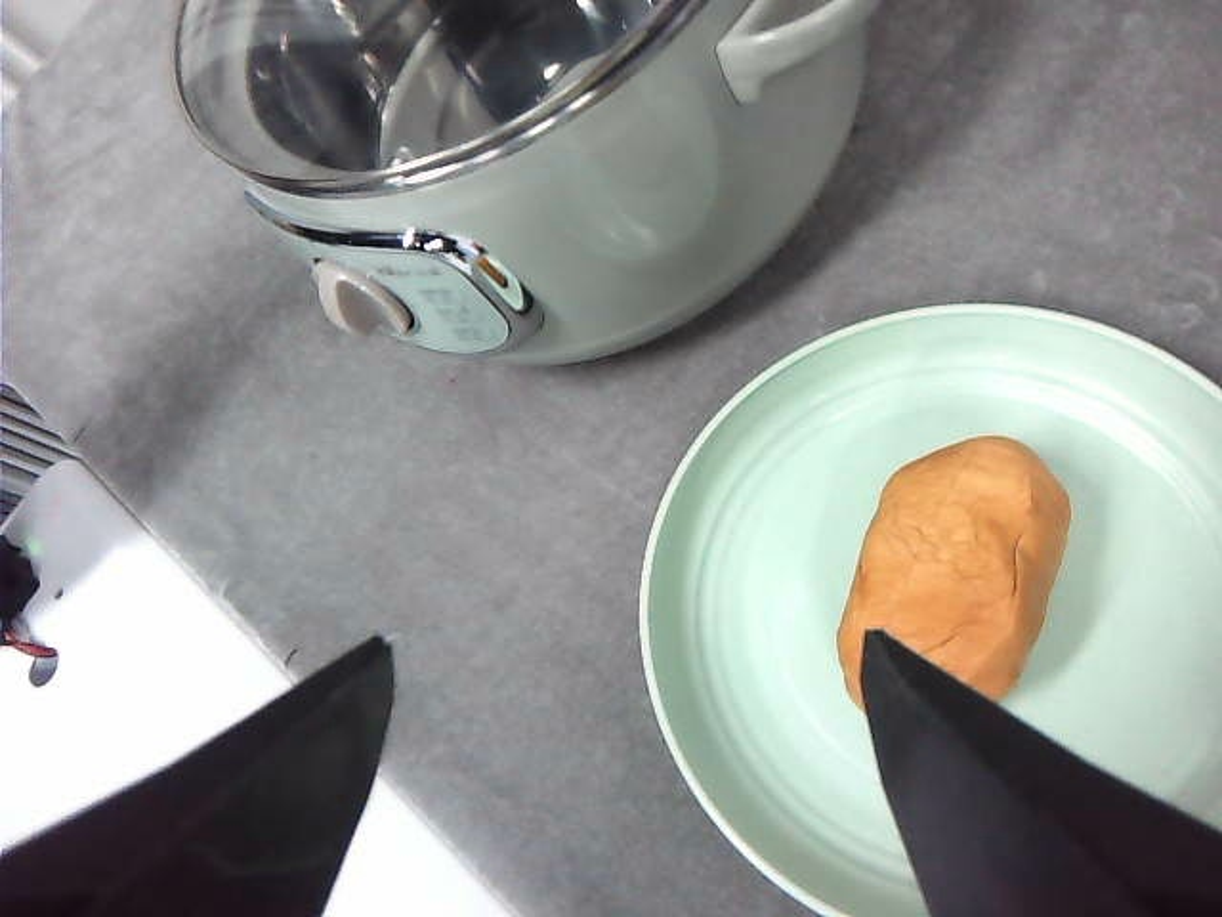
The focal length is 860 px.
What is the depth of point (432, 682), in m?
0.347
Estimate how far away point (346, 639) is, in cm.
37.0
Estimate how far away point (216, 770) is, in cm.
8.6
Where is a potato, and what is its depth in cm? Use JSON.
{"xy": [953, 554], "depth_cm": 23.4}
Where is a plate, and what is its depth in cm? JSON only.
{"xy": [743, 575], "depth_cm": 31.1}
